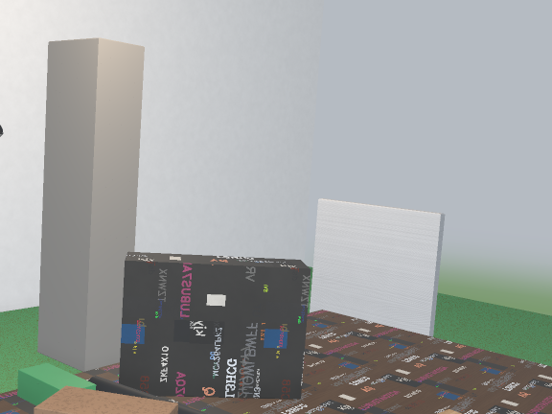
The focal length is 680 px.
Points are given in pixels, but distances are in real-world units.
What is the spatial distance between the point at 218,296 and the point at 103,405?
0.30m

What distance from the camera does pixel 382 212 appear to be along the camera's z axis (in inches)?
101.91

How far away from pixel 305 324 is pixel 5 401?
14.48 inches

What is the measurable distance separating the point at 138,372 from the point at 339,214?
6.342ft

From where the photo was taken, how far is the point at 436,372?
101.4 centimetres

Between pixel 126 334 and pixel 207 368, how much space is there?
108 millimetres

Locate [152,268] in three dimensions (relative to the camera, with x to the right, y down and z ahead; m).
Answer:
(-0.148, 0.074, 0.814)

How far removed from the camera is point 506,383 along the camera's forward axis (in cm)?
98.8

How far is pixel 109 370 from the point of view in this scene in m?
0.91

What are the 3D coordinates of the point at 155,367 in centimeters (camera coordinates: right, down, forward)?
(-14.7, 19.7, 82.7)

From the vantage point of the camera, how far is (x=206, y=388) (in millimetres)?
840

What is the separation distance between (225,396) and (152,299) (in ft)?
0.50

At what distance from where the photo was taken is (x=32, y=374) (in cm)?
78.0

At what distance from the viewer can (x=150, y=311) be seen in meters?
0.82

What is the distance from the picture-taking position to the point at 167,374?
0.83 meters

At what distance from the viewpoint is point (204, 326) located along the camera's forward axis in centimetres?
83.1

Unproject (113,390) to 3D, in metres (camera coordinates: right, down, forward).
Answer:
(-0.188, 0.213, 0.782)
